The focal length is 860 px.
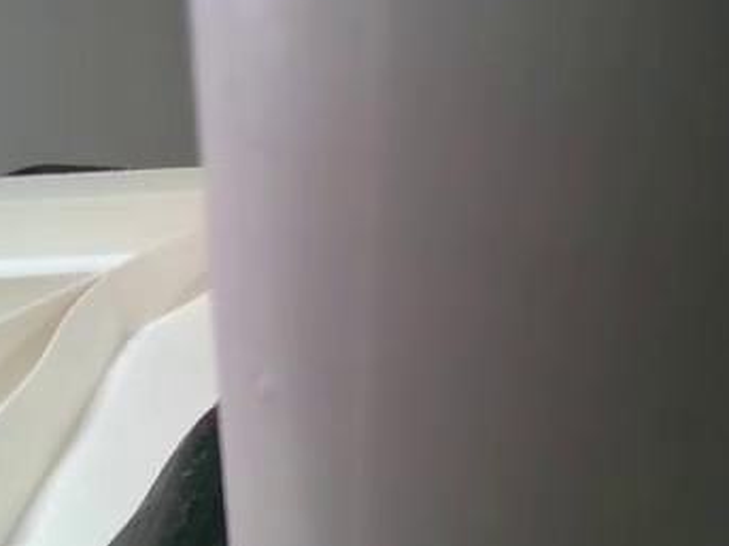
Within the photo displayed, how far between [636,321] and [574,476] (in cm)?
1.2

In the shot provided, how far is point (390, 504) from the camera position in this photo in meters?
0.060

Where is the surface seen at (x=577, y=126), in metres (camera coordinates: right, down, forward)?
(0.012, -0.009, 0.050)

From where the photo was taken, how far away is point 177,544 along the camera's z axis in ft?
0.225

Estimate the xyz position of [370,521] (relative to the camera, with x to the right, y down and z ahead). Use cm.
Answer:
(0.0, 1.8, 6.1)

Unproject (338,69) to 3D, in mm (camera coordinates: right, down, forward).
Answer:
(-1, -12, 50)

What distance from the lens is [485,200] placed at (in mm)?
52

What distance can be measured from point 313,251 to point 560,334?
17 millimetres

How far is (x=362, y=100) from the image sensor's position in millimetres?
51

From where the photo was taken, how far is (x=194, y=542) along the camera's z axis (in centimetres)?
6.9

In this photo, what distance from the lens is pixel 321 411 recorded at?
0.061 metres

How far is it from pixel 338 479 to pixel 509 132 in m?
0.027

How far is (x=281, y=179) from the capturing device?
5.4 cm

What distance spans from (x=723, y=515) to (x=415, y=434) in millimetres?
21

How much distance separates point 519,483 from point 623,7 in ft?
0.101

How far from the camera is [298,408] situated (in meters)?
0.062

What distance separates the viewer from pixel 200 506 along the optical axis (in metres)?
0.071
